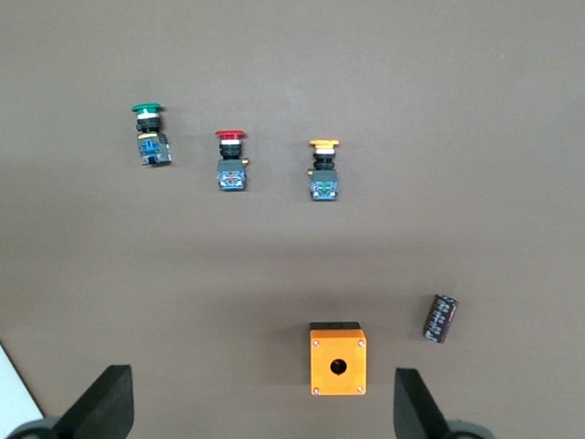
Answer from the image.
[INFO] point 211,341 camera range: 64.9 centimetres.
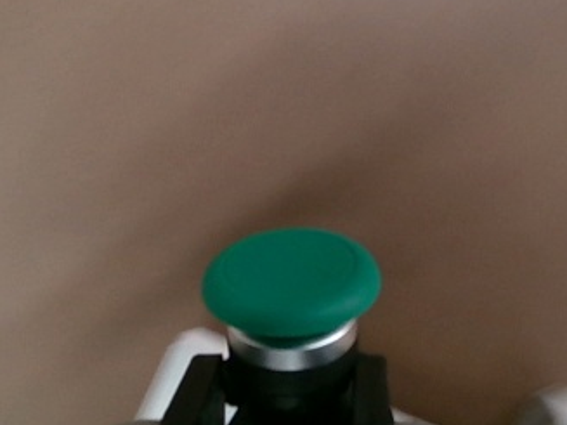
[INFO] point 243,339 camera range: 14.5 centimetres.
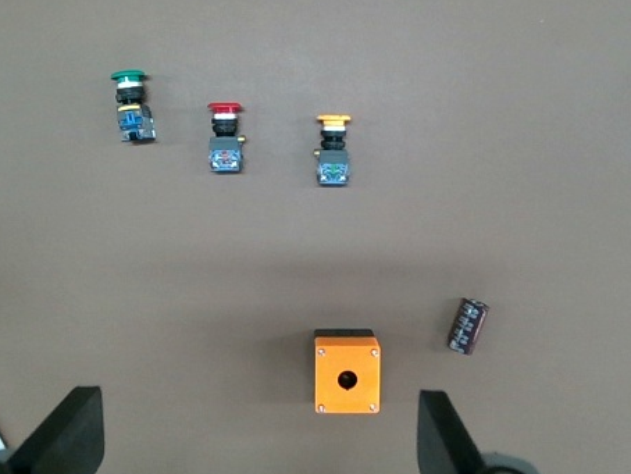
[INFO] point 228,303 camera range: 66.0 centimetres.
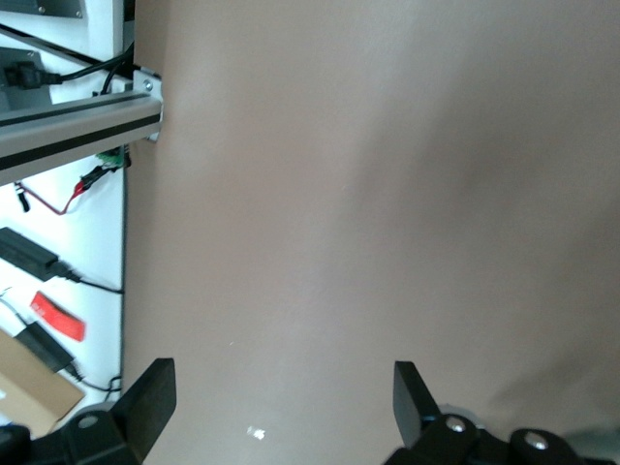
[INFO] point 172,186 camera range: 48.4 centimetres.
